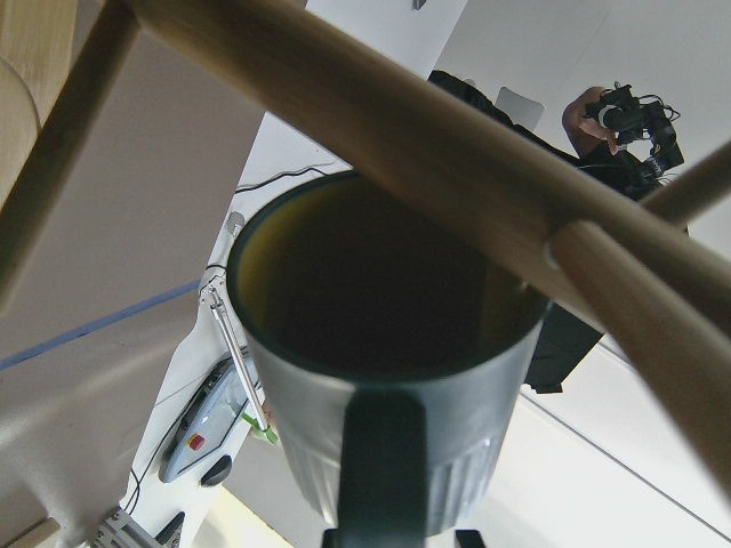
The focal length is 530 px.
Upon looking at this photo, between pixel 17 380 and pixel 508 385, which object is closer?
pixel 508 385

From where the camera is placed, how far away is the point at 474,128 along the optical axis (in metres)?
0.11

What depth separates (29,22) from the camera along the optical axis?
0.732 ft

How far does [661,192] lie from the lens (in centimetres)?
10.8

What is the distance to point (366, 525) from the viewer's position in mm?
102

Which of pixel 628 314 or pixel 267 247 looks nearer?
pixel 628 314

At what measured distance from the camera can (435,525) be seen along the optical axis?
0.479 ft

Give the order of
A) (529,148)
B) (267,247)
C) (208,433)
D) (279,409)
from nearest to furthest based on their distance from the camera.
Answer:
1. (529,148)
2. (279,409)
3. (267,247)
4. (208,433)

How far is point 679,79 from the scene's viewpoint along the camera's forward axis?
1.90m

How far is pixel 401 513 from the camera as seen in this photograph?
10.1 cm

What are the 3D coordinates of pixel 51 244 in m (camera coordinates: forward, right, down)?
(0.319, -0.189, -0.019)

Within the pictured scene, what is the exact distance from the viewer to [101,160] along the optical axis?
0.31 meters

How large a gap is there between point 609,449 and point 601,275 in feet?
8.61

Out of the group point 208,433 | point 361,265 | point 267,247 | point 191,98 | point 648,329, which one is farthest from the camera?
point 208,433

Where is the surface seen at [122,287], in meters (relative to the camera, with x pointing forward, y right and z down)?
(0.407, -0.186, 0.008)

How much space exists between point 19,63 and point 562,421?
254.5cm

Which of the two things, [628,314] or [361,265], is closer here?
[628,314]

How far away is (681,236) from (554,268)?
0.075 feet

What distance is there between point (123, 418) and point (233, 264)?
0.48 meters

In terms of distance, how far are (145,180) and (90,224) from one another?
4.5 cm

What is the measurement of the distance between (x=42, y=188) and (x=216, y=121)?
0.28 meters

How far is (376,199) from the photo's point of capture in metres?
0.17

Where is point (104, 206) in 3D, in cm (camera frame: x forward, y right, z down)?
(33.8, -16.6, -4.5)
